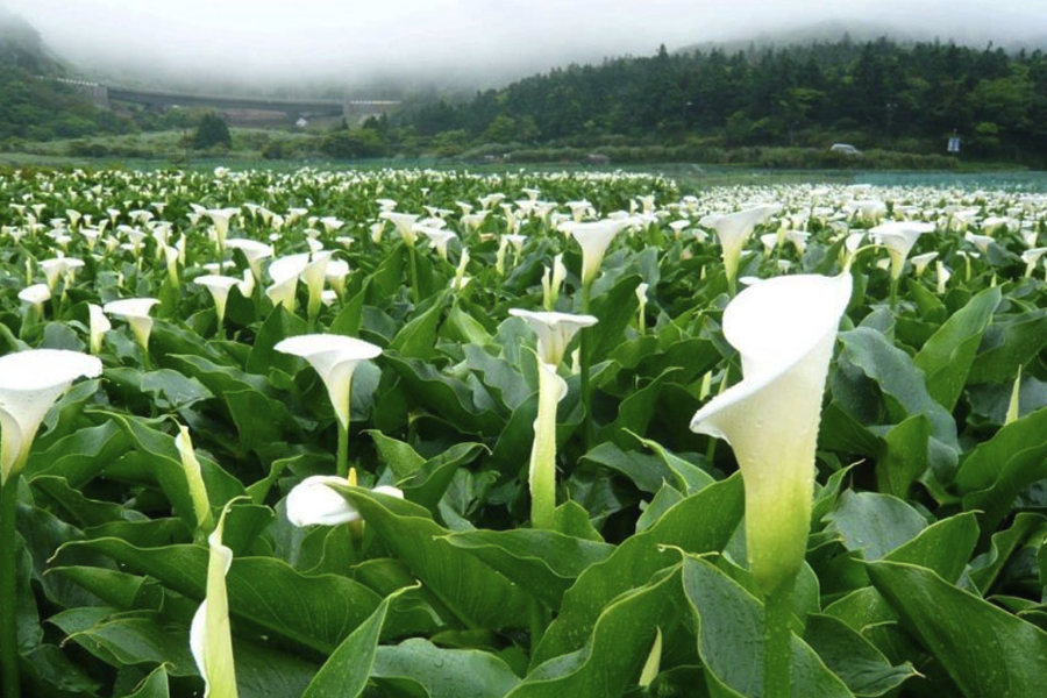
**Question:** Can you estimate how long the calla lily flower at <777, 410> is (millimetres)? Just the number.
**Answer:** 170

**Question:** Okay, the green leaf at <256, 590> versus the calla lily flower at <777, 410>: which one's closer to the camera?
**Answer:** calla lily flower

